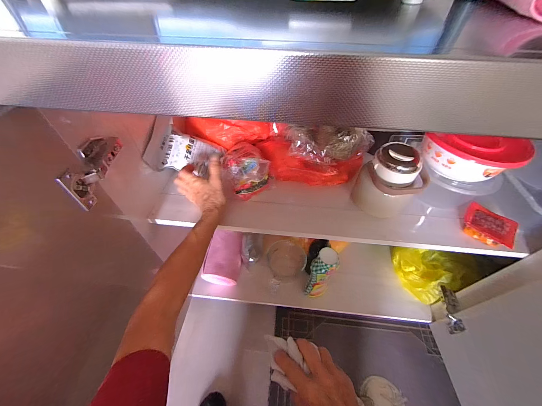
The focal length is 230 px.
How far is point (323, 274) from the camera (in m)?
0.615
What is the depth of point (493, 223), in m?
0.447
